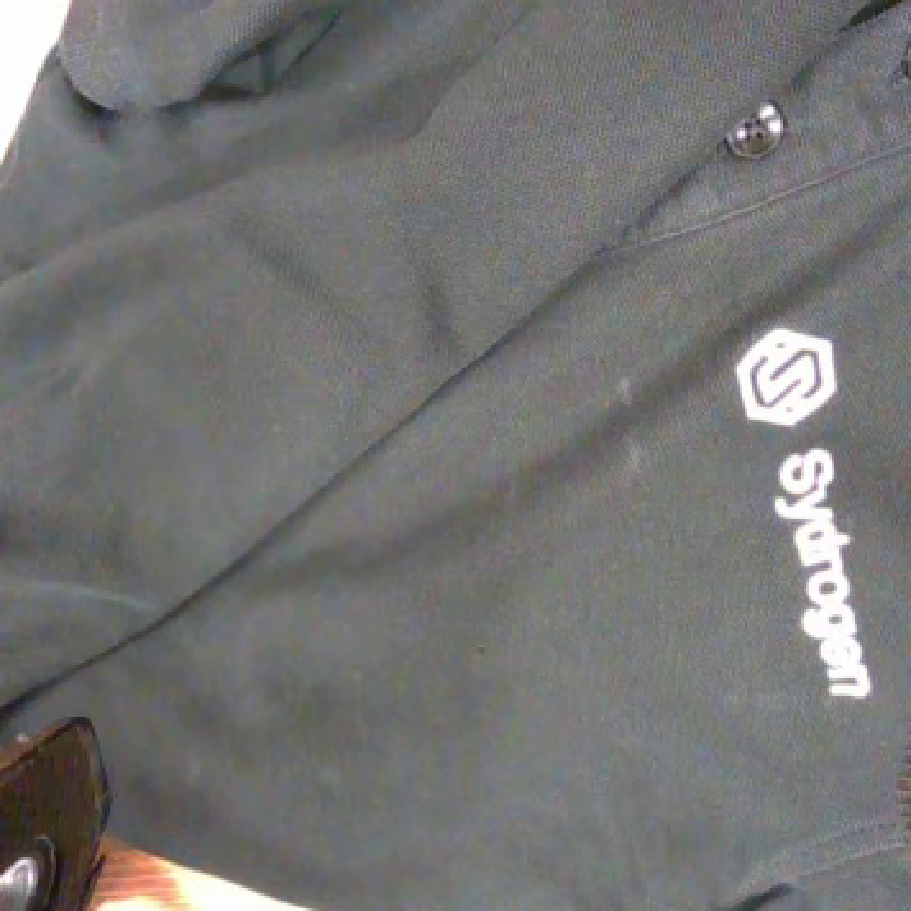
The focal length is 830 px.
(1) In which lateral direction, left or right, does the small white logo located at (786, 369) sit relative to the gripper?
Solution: right
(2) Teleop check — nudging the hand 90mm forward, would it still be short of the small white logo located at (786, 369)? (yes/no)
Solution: yes
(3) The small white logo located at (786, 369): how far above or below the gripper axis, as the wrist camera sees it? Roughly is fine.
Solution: Looks like 9mm up.
